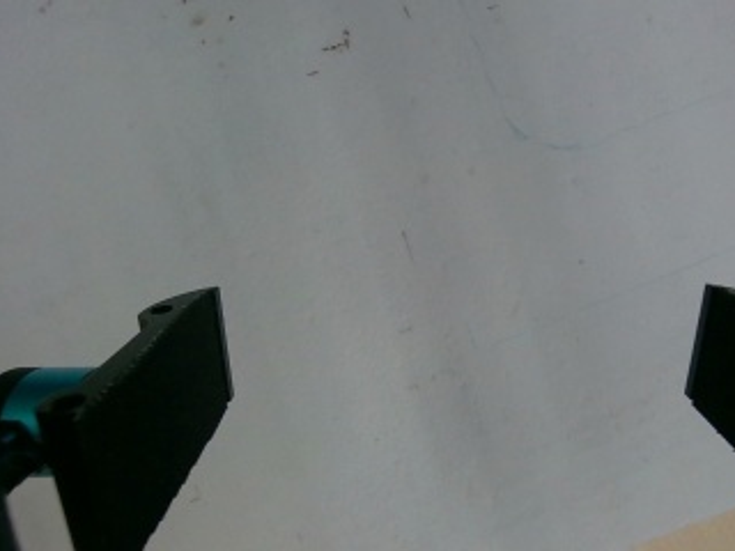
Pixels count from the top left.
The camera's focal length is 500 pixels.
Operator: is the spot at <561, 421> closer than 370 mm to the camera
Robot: yep
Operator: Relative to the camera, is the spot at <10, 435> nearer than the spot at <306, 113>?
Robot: yep
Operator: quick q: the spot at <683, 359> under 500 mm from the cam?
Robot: yep
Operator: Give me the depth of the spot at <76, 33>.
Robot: 233 mm
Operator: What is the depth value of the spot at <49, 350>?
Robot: 241 mm
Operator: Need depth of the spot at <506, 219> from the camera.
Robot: 230 mm
